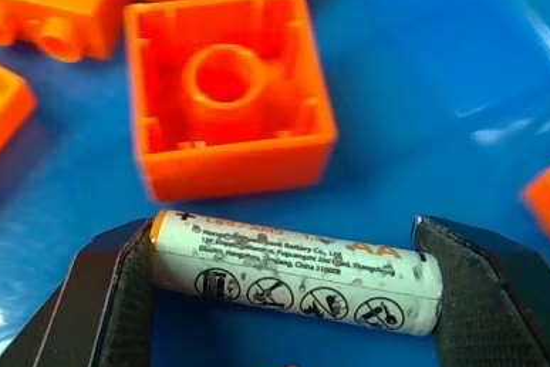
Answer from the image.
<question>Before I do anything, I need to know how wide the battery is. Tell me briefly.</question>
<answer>Around 1.3 cm across.</answer>
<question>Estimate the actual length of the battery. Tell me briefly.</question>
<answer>About 4.8 cm, I think.</answer>
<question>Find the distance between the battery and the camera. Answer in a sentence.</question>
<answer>It's 9.2 cm away.</answer>
